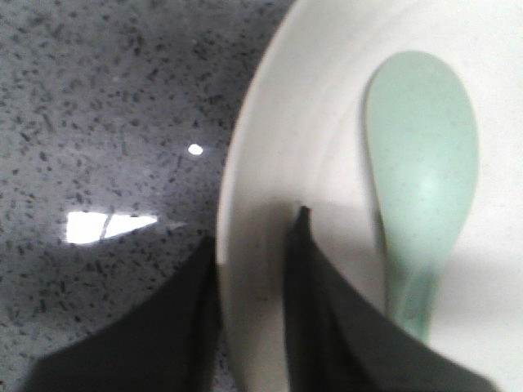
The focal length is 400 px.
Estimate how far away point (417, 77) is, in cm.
13.7
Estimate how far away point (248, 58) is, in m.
0.129
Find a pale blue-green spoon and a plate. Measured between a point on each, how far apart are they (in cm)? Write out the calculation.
Pale blue-green spoon: pixel (422, 136), depth ≈ 13.5 cm
Plate: pixel (298, 151), depth ≈ 12.2 cm
Difference across the image ≈ 4.3 cm
Depth difference = 13.5 − 12.2 = 1.3 cm
Straight-line distance = √(difference across the image² + depth difference²) = √(4.3² + 1.3²) = 4.5 cm
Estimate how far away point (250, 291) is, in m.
0.110
